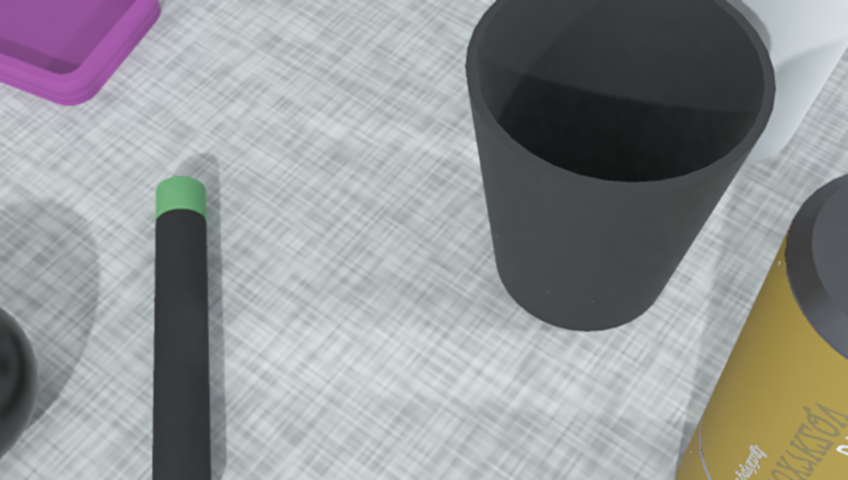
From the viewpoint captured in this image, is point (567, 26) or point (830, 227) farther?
point (567, 26)

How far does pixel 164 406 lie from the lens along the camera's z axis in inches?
13.08

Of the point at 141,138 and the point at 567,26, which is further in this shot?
the point at 141,138

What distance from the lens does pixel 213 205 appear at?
1.290ft

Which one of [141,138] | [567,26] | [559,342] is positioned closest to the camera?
[567,26]

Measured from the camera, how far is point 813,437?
0.780ft

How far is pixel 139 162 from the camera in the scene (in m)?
0.404

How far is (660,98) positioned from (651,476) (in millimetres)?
116

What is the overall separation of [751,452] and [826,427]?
1.26 inches

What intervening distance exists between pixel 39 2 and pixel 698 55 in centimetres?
26.3

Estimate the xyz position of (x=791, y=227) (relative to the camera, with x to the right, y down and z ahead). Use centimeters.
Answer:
(7.5, -0.3, 22.9)

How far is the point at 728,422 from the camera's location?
26.9 centimetres

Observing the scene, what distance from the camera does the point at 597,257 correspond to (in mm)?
315

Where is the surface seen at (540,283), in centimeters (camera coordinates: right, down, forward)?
(3.5, 1.3, 34.2)

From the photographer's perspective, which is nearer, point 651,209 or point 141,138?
point 651,209

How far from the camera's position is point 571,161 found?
382 mm

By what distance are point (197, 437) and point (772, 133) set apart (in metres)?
0.217

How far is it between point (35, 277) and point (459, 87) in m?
0.167

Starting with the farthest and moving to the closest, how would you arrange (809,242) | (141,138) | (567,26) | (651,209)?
(141,138) → (567,26) → (651,209) → (809,242)

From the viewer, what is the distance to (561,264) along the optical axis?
32.4 cm

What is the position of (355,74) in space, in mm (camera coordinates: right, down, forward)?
(-26, -63, 428)

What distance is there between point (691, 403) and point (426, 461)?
3.33 inches

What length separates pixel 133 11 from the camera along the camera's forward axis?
42.9 cm
